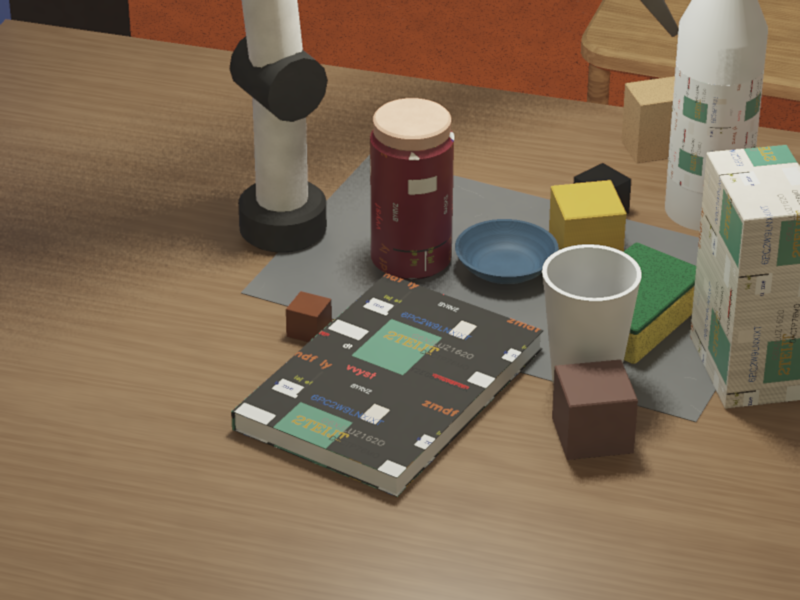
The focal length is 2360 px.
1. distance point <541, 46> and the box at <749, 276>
2.14m
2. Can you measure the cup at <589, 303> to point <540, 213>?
0.30m
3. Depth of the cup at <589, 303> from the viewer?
1.83m
